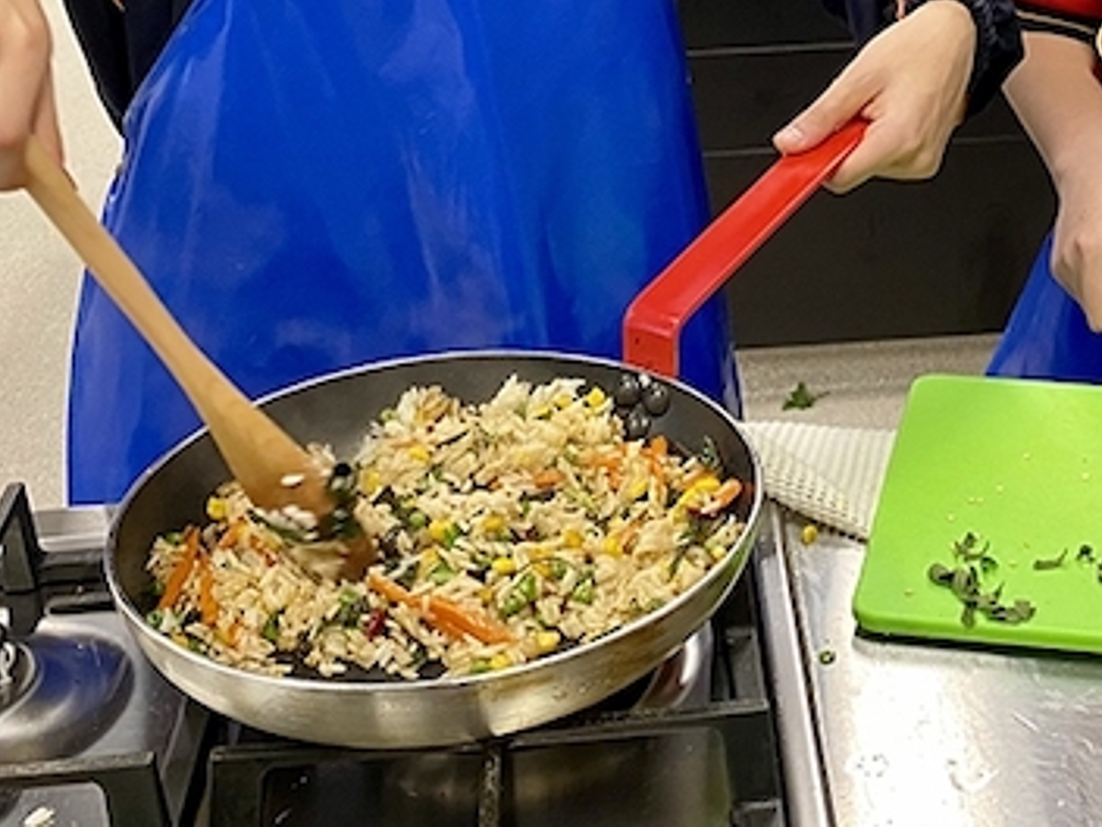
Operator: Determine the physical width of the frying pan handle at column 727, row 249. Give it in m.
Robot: 0.03
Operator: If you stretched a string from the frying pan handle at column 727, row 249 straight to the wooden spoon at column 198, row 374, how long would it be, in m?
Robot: 0.28
